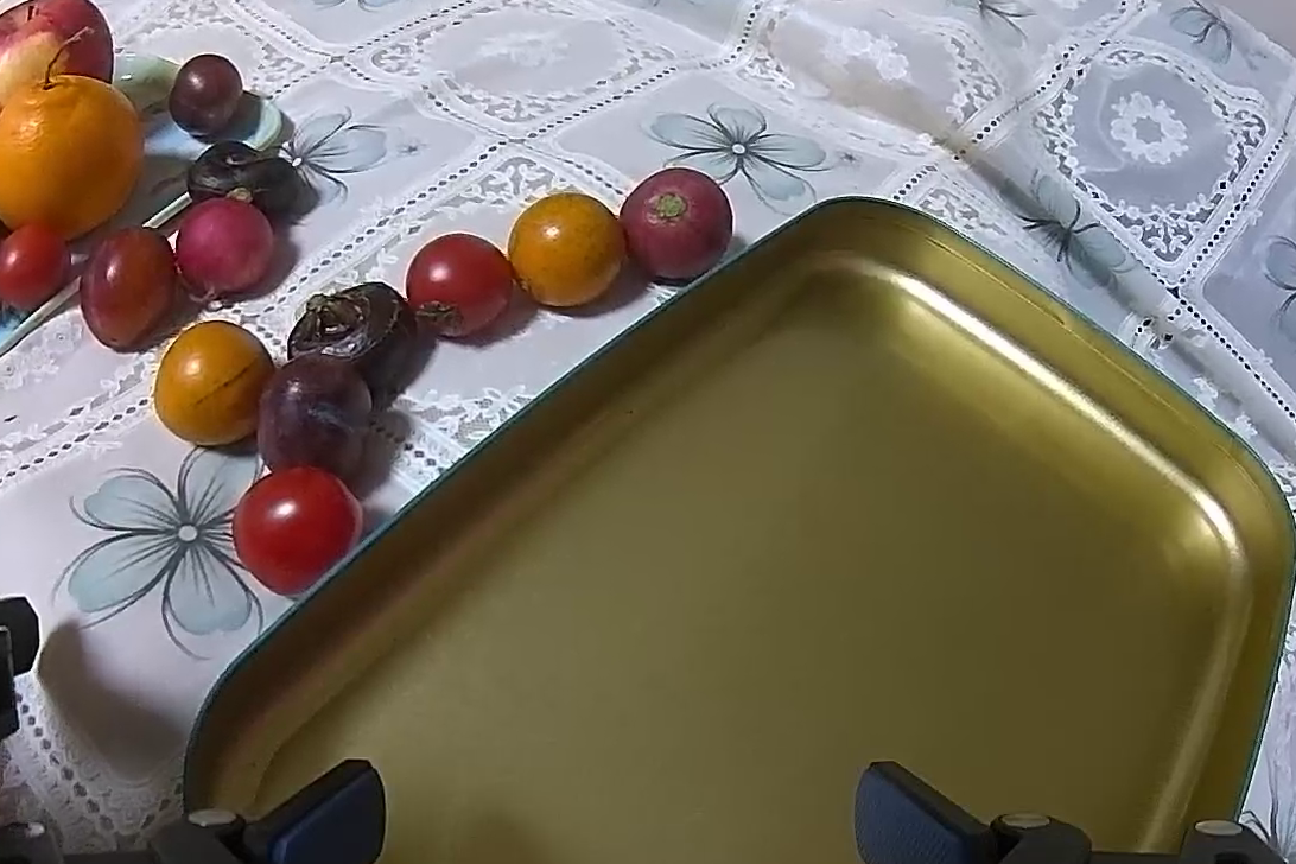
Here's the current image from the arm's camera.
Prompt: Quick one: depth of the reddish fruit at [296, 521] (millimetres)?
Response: About 206 millimetres from the camera.

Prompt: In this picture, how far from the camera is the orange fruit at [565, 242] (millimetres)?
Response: It's roughly 262 millimetres from the lens.

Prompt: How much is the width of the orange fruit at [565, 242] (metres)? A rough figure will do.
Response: I'd say 0.04 metres.

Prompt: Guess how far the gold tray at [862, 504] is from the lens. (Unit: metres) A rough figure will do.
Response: It's about 0.26 metres away.

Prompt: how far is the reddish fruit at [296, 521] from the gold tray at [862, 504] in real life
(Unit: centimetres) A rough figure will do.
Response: It's about 16 centimetres.

